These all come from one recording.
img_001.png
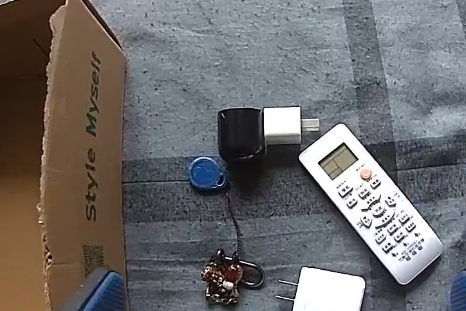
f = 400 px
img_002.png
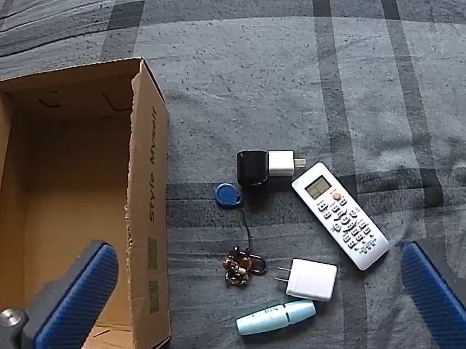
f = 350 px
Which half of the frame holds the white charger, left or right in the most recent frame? right
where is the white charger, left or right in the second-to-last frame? right
